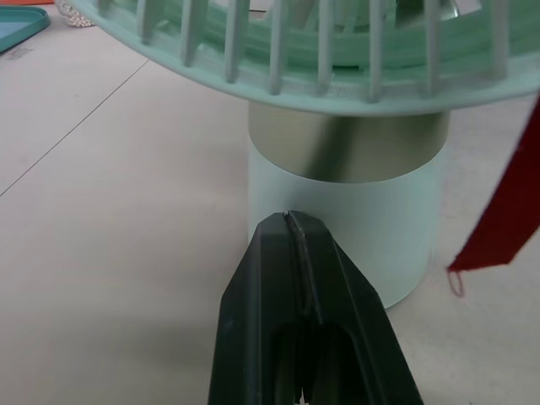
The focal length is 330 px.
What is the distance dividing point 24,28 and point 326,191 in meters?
0.407

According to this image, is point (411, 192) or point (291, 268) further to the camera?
point (411, 192)

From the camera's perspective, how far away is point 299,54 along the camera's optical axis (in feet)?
0.217

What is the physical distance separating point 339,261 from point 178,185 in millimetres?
131

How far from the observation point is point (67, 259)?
151 mm

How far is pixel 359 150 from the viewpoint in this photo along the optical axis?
89 millimetres

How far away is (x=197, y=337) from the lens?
0.404ft

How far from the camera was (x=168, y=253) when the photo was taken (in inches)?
5.94

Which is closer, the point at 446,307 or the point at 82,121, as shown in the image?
the point at 446,307

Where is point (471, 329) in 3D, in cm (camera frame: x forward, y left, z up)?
(12.2, -7.4, -4.7)

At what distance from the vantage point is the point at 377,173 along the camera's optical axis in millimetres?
92

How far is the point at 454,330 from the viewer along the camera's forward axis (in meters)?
0.122

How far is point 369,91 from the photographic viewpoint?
2.44 inches

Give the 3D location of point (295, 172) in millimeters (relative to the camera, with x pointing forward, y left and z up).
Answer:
(97, -7, 9)

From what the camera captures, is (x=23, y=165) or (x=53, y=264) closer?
(x=53, y=264)

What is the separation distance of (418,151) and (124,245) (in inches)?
5.15

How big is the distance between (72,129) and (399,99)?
233 millimetres
